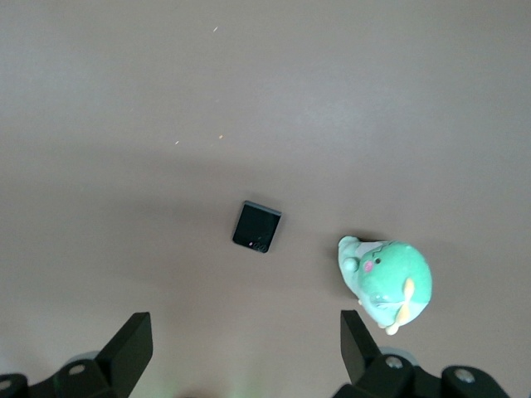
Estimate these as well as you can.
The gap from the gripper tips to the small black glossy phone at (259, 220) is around 43.2cm.
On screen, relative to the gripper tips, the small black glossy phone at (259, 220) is higher.
